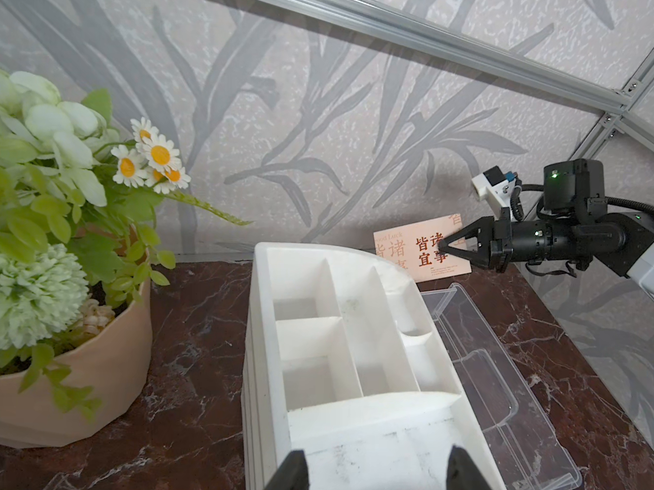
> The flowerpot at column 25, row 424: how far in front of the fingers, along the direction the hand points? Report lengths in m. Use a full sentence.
The approach-axis offset between the TCP and the flowerpot at column 25, row 424 is 0.14 m.
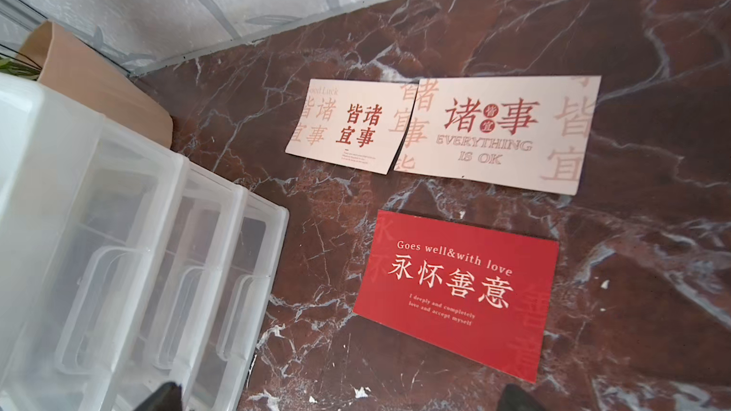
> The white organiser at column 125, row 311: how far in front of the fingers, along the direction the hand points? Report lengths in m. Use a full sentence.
The approach-axis offset between the TCP and the white organiser at column 125, row 311 is 0.13 m.
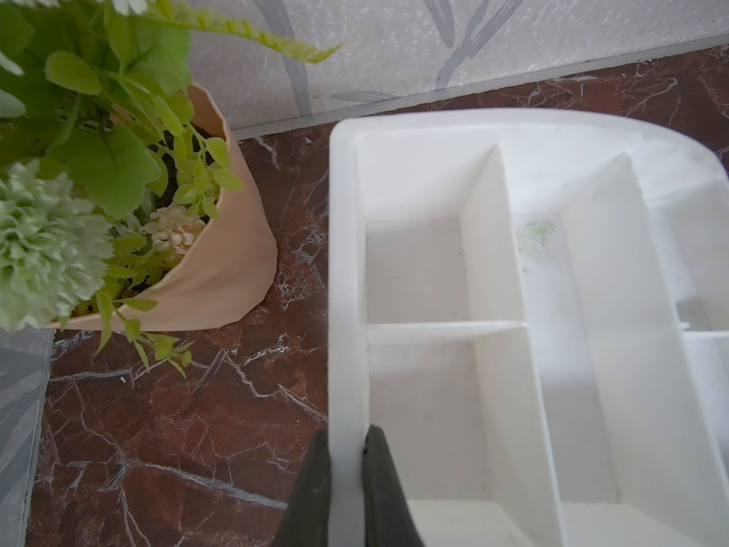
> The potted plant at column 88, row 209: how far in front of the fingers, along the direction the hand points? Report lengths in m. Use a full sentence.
The approach-axis offset between the TCP and the potted plant at column 88, row 209 is 0.06 m.
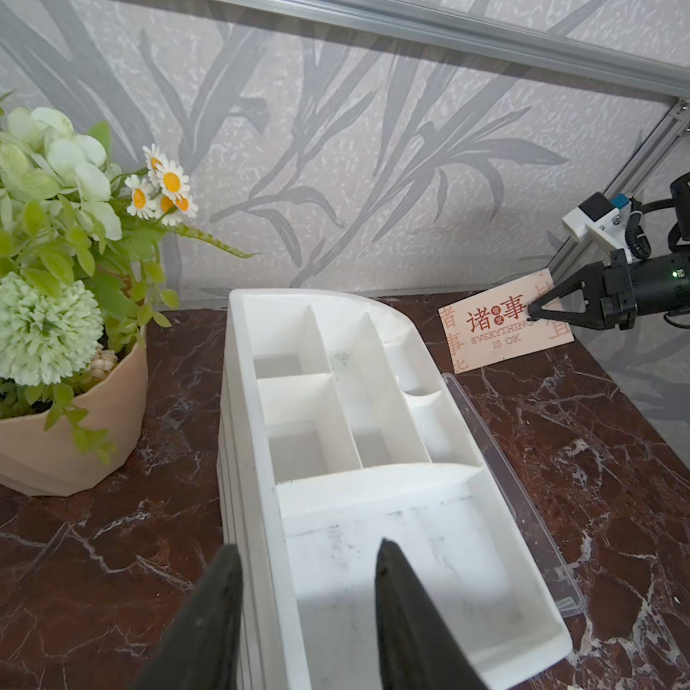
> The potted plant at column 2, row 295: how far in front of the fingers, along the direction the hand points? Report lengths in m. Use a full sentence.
The approach-axis offset between the TCP and the potted plant at column 2, row 295 is 0.13 m.
